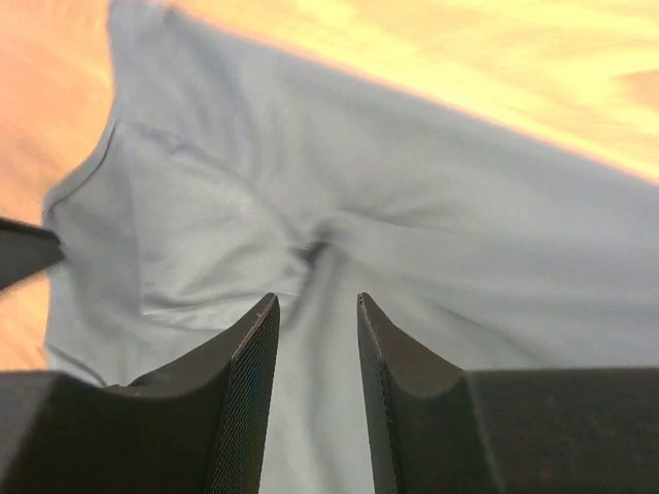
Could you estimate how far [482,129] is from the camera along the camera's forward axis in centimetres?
20.7

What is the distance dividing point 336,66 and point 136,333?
0.801ft

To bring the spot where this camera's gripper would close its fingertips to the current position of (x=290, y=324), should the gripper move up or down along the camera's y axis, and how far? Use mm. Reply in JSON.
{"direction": "down", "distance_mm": 28}

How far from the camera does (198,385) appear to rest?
69 mm

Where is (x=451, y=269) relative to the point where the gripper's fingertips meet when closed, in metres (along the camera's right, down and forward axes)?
(0.068, -0.009, 0.062)

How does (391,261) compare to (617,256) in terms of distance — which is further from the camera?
(391,261)

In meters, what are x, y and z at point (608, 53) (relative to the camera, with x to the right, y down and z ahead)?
(0.127, -0.090, 0.184)

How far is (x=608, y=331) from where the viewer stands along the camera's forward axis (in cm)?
18.4

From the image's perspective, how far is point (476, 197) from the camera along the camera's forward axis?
0.683 ft

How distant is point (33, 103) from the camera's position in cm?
36.8

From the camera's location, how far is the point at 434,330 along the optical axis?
21.6cm

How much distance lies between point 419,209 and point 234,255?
5.04 inches

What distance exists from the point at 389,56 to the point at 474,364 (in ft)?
0.57

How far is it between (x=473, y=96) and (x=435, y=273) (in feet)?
0.31

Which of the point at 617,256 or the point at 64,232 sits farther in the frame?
the point at 64,232

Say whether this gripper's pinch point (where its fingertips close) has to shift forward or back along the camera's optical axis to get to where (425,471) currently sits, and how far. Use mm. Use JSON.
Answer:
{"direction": "back", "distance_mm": 96}

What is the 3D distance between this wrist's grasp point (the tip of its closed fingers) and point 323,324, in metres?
0.10

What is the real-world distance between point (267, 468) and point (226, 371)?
21.8cm

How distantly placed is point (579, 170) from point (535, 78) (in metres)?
0.05

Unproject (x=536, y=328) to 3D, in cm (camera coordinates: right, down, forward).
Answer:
(9.9, 3.9, 19.5)

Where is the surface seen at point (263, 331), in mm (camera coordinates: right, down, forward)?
(-20, 23, 114)

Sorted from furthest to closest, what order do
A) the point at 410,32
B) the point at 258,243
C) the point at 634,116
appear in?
the point at 258,243 → the point at 410,32 → the point at 634,116

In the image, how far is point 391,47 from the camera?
8.91 inches

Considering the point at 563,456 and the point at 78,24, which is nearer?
the point at 563,456

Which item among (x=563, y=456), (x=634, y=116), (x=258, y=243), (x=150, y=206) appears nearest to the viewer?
(x=563, y=456)

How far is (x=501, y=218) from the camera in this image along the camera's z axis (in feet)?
0.67

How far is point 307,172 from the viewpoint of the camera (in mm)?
248
